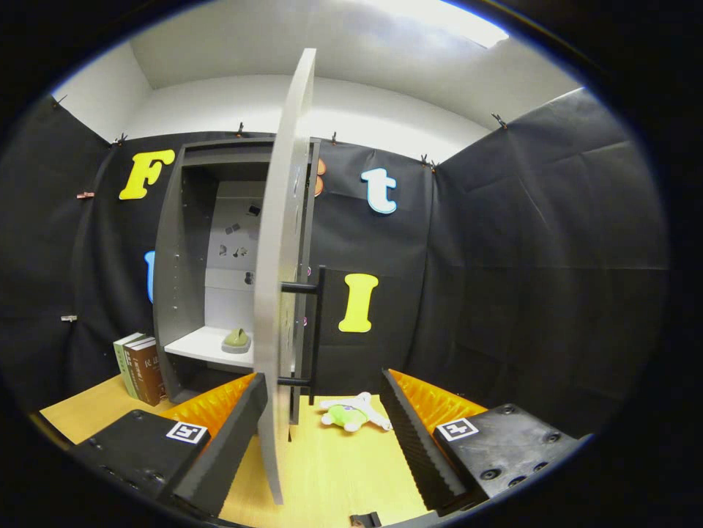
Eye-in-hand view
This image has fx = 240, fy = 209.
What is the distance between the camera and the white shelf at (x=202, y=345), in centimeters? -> Estimated at 53.1 cm.
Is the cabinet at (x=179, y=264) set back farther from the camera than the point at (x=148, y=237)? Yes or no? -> No
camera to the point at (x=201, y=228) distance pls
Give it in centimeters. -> That's 68.7 cm.
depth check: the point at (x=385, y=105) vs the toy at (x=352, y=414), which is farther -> The point at (x=385, y=105) is more distant.
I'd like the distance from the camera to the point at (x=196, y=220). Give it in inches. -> The depth is 25.3 in.
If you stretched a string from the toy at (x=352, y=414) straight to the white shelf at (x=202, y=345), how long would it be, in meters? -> My estimate is 0.523 m.
